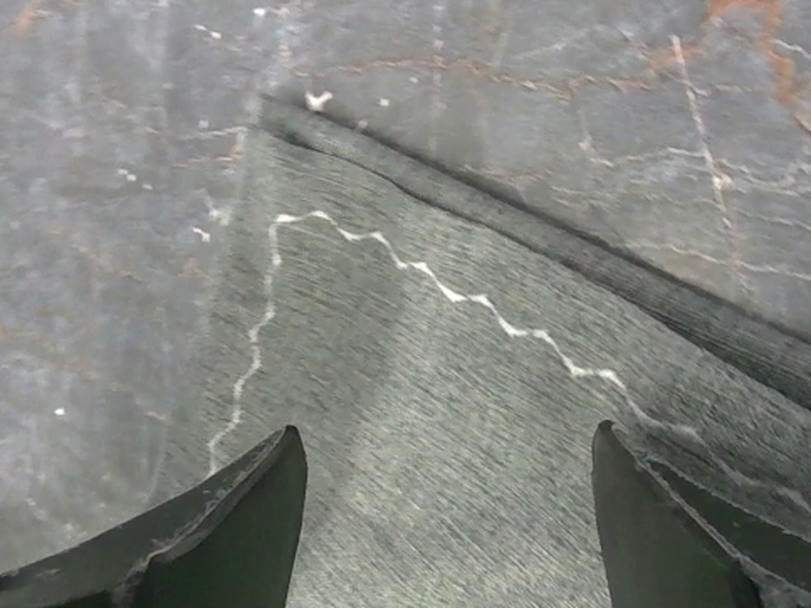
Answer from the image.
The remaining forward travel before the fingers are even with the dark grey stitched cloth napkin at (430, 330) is 60 mm.
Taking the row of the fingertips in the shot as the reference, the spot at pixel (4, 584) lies below it.
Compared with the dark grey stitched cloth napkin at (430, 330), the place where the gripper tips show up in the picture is lower.
